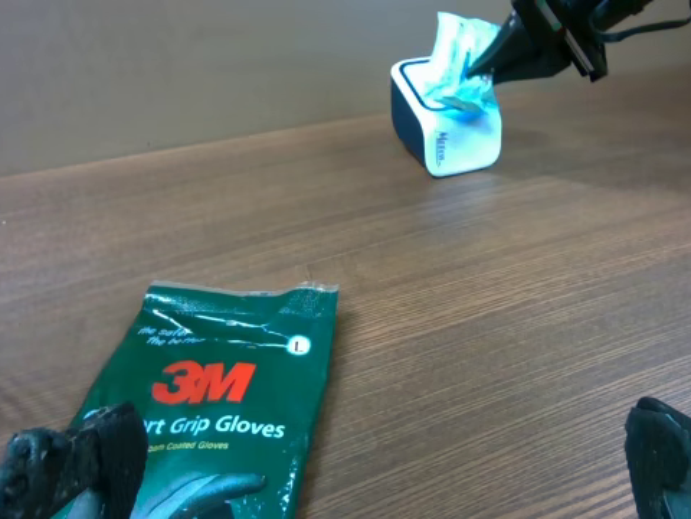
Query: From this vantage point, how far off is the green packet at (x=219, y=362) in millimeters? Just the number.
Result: 279
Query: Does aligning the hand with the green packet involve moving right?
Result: No
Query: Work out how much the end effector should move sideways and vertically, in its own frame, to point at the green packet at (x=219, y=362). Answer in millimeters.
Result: left: 101, then down: 106
